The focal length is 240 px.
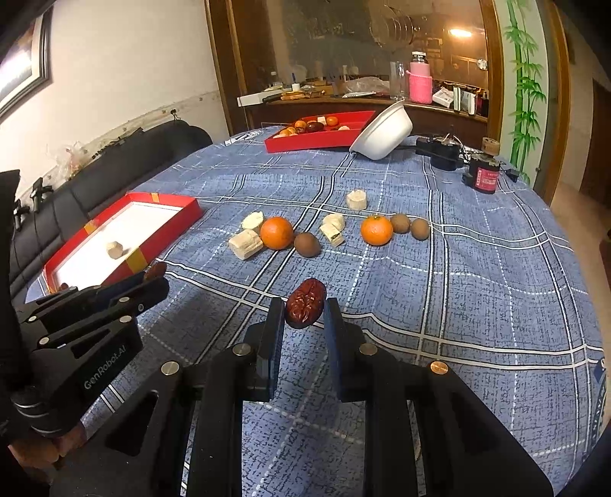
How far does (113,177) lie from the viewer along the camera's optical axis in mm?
918

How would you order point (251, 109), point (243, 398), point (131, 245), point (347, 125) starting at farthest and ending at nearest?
1. point (251, 109)
2. point (347, 125)
3. point (131, 245)
4. point (243, 398)

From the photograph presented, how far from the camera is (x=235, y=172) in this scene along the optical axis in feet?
1.45

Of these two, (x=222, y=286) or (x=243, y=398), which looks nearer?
(x=243, y=398)

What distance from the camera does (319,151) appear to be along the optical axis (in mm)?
470

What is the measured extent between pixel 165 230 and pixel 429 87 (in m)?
0.81

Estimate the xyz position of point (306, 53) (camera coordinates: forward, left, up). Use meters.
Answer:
(0.883, -0.024, 0.989)

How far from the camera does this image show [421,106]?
0.57 meters

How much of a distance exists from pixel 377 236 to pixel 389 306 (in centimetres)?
7.3

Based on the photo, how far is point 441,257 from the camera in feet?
0.66

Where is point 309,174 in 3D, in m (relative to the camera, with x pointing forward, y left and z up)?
(0.389, -0.013, 0.128)

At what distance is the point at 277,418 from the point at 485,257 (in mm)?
239

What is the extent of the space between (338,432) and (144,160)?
4.689ft

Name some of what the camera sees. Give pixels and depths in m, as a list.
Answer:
- wrinkled red date (306, 303): 0.116 m
- small red-labelled can (484, 174): 0.275 m

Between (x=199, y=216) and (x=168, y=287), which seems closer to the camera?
(x=168, y=287)

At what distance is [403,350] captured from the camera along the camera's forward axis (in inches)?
5.56

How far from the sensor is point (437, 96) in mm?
554

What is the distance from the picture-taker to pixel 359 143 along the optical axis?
1.196 feet
